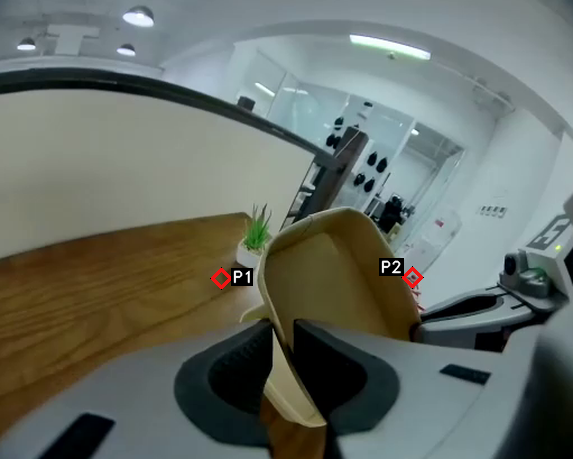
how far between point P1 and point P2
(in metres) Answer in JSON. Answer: {"value_m": 1.78}
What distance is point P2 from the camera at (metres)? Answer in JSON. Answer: {"value_m": 1.40}
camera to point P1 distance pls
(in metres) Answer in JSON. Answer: {"value_m": 0.29}
